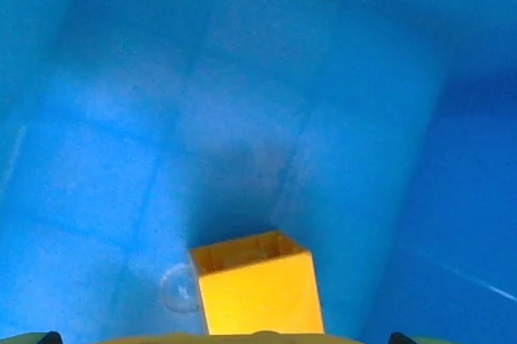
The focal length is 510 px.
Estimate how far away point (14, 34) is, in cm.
12.1
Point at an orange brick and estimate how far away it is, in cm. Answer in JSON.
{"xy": [255, 288], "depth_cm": 14.0}
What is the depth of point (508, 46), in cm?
14.7
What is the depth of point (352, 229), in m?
0.17
